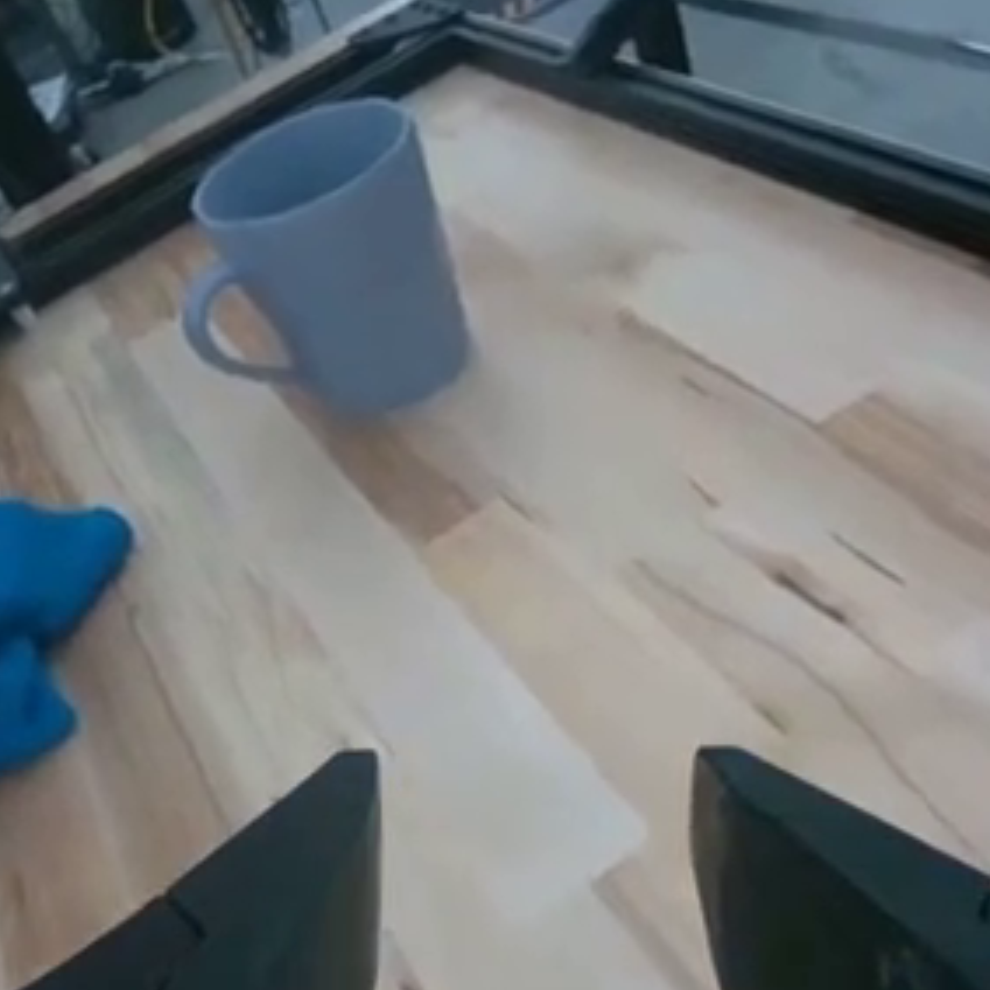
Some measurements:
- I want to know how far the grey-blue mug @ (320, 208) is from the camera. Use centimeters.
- around 39.7 centimeters
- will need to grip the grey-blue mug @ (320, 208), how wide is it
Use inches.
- around 3.9 inches
